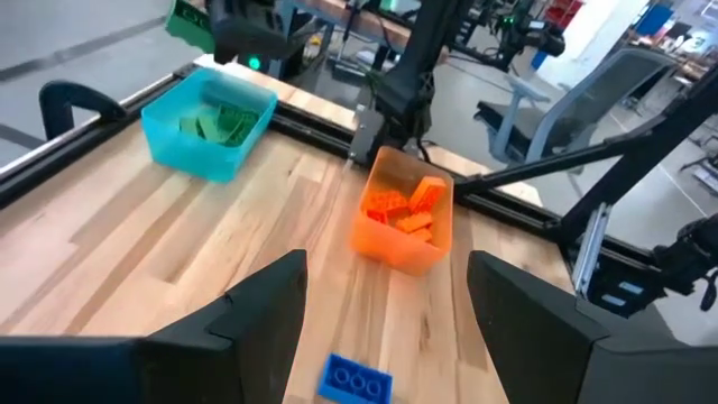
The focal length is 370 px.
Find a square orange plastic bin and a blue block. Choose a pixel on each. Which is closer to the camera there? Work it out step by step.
Square orange plastic bin: at (395, 247), depth: about 45.7 cm
Blue block: at (352, 385), depth: about 32.9 cm
Depths: 32.9 < 45.7
Answer: blue block
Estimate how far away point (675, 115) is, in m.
0.497
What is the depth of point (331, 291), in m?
0.424
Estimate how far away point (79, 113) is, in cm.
47.8
